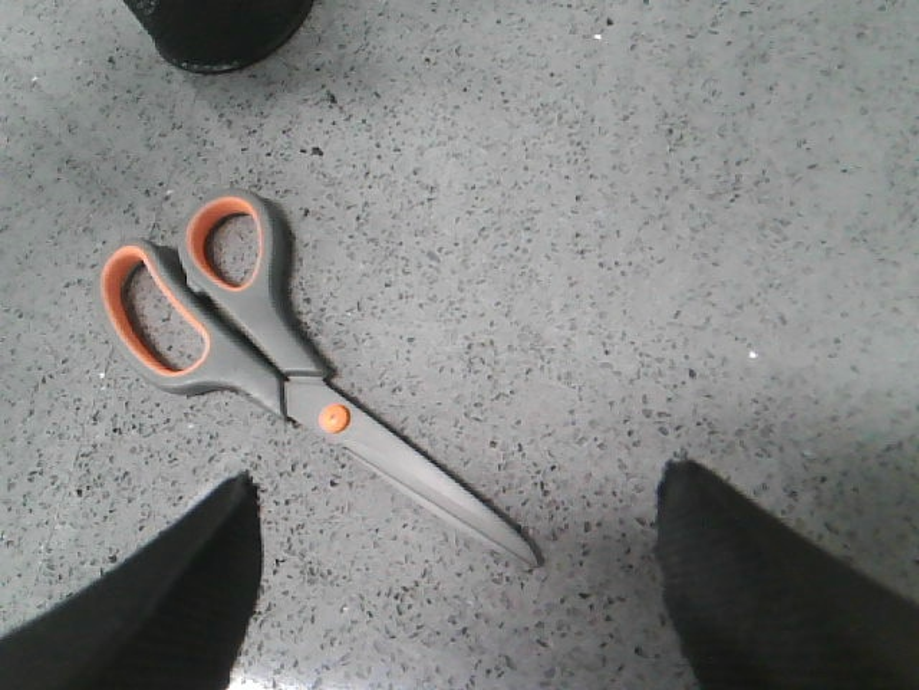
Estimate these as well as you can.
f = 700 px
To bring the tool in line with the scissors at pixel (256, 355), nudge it left.
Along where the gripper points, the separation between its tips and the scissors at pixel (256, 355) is 136 millimeters.
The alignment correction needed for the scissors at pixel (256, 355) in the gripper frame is 73 millimeters left and 26 millimeters down.
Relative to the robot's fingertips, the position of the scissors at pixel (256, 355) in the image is higher.
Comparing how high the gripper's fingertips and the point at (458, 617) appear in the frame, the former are higher.
